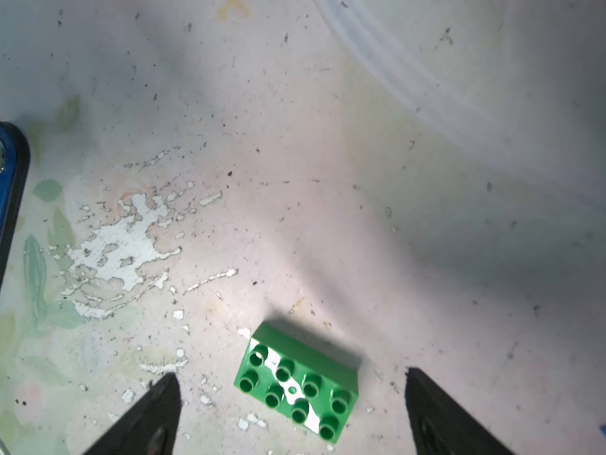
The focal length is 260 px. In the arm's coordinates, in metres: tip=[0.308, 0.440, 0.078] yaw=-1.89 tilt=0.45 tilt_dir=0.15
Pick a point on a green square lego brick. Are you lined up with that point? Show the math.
Green square lego brick: pixel (313, 395)
Going straight down, the gripper lands at: (309, 317)
Gap right in the image ≈ 0.005 m
Gap up in the image ≈ -0.032 m
Image right, in the arm's axes = (cos(yaw), sin(yaw)) = (cos(-1.89), sin(-1.89)) = (-0.314, -0.949)
Image up, in the arm's axes = (-sin(yaw), cos(yaw)) = (0.949, -0.314)
Move = gap right × image right + gap up × image up = 0.005 × (-0.314, -0.949) + (-0.032) × (0.949, -0.314) = (-0.032, 0.005) m
New position = tip + move = (0.308, 0.440) + (-0.032, 0.005) = (0.276, 0.445) m
Distance to move = √((-0.032)² + 0.005²) = 0.032 m
Lined up (within 0.02 m)? 0.032 ≥ 0.02, so no
